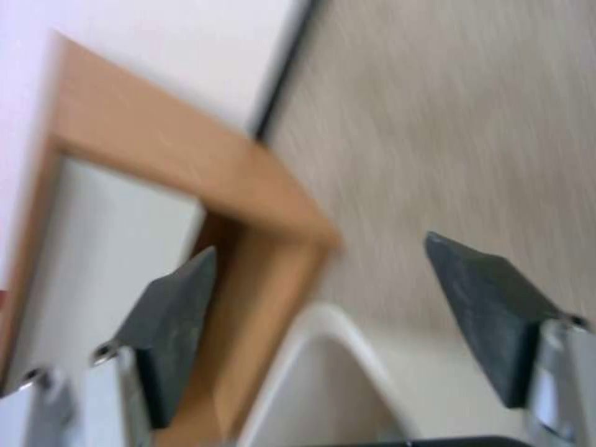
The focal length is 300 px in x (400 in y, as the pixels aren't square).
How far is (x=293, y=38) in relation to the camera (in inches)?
29.94

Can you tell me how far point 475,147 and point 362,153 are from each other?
19.8 cm

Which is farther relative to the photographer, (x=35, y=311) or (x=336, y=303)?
(x=336, y=303)

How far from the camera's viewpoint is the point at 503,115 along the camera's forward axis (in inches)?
15.91

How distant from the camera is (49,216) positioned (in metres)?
0.29

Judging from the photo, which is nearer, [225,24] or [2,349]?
[2,349]

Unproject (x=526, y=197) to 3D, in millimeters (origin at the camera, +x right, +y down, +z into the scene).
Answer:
(284, -25, 372)

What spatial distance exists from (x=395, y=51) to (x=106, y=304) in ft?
1.81

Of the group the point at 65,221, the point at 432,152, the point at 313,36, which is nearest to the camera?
the point at 65,221

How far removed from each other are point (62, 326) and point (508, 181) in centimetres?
56.7

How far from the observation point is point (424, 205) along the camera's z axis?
0.46 metres

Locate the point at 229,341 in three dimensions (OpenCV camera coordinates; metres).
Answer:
(-0.149, 0.188, 0.646)

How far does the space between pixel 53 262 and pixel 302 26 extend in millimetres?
661

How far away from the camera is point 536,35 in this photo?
0.39 meters

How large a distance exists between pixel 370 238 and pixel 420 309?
0.401 ft

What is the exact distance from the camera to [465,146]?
1.424 feet

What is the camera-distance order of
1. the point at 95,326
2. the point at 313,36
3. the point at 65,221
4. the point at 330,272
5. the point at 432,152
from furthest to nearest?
the point at 313,36, the point at 330,272, the point at 432,152, the point at 95,326, the point at 65,221

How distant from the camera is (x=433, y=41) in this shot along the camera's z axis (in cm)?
49.9

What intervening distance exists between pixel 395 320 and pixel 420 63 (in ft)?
1.06

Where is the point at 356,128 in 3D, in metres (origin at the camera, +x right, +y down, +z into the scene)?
(0.112, -0.141, 0.594)

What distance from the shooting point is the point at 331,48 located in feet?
2.22

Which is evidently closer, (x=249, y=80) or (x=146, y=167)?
(x=146, y=167)

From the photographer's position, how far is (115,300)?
0.38 meters
